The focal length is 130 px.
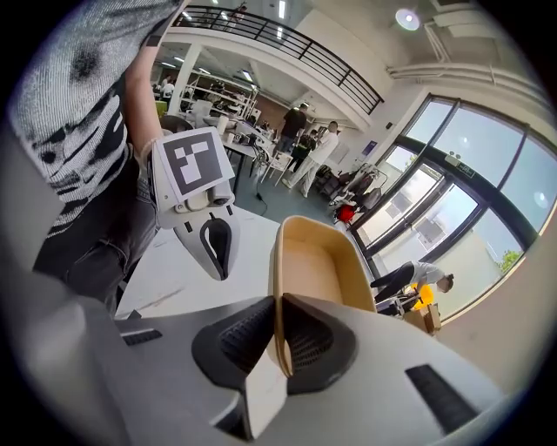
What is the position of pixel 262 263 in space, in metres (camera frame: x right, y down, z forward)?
(-0.055, 0.122, 0.406)

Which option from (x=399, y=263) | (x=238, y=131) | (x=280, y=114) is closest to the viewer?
(x=238, y=131)

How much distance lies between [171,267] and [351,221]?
364.5 cm

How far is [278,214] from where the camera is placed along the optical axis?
2196mm

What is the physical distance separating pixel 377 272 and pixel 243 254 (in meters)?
2.940

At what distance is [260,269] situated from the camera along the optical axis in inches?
15.27

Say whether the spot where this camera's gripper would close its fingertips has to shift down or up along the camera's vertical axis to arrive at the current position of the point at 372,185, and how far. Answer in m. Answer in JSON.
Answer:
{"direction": "up", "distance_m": 0.992}

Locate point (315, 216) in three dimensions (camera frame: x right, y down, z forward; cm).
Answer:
(76.9, -18.4, 277.8)

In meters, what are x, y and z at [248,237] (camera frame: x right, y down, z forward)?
(-0.109, 0.043, 0.449)

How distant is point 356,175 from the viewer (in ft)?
9.887

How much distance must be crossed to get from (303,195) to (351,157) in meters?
2.075

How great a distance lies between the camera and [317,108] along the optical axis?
165.77 inches

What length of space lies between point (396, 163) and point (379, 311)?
324.3 cm

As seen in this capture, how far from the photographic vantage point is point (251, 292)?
325 mm

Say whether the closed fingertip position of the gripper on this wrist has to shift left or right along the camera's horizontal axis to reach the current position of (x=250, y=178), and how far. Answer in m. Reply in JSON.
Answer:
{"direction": "left", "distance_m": 0.584}

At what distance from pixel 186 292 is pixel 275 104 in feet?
29.313

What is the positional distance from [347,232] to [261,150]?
9.144 feet

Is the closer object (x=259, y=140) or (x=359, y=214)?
(x=259, y=140)

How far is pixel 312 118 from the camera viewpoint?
563.4 cm

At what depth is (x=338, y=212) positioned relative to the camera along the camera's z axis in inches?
118.01

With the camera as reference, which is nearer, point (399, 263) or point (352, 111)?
point (399, 263)

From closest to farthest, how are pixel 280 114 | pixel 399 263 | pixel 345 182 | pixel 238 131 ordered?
pixel 238 131, pixel 399 263, pixel 345 182, pixel 280 114

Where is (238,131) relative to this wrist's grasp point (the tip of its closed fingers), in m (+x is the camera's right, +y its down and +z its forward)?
(-0.423, -1.040, 1.073)

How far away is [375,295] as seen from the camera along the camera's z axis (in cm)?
188.9

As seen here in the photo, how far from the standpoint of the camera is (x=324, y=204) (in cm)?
349.5

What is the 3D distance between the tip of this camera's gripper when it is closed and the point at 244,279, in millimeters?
269

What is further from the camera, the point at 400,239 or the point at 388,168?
the point at 388,168
